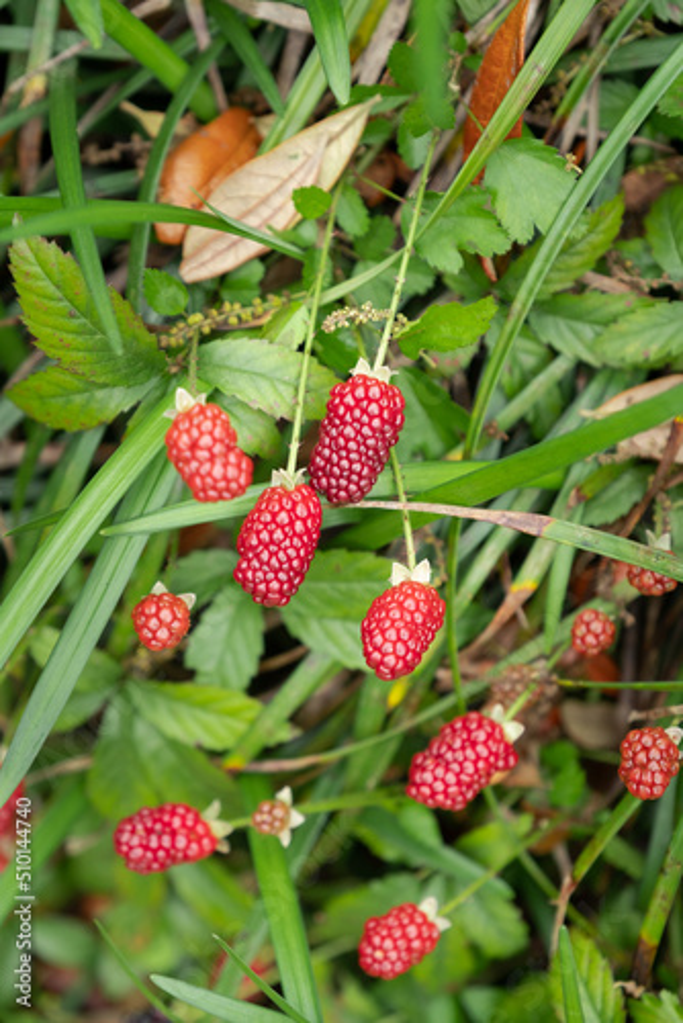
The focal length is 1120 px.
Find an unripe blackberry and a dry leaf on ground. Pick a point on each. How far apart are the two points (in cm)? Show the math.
Unripe blackberry: at (356, 434), depth ≈ 18.4 cm
Dry leaf on ground: at (270, 191), depth ≈ 22.2 cm
Offset in the image plane ≈ 5.3 cm
Depth offset = 22.2 - 18.4 = 3.8 cm
Distance = √(offset in the image plane² + depth offset²) = √(5.3² + 3.8²) = 6.5 cm
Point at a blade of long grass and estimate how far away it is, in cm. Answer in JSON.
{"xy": [78, 195], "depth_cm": 20.8}
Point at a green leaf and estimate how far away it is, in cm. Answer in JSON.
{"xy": [78, 320], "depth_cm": 20.4}
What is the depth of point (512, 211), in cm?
20.9
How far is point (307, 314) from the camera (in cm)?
21.1
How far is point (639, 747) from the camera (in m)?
0.205
